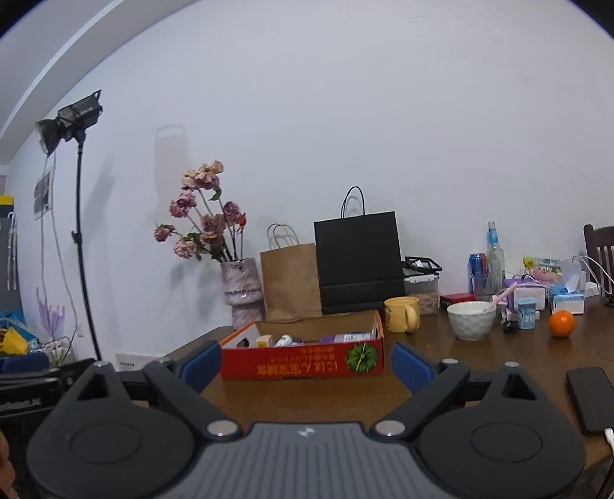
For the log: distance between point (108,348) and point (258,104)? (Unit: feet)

Approximately 4.9 feet

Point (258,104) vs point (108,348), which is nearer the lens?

Point (258,104)

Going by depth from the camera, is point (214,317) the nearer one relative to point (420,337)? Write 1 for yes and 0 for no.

0

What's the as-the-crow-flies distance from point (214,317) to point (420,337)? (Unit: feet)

Approximately 2.6 feet

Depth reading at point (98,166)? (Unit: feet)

Approximately 4.0 feet

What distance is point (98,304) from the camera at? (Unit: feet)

Approximately 4.2 feet

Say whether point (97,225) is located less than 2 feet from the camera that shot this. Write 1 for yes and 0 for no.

0

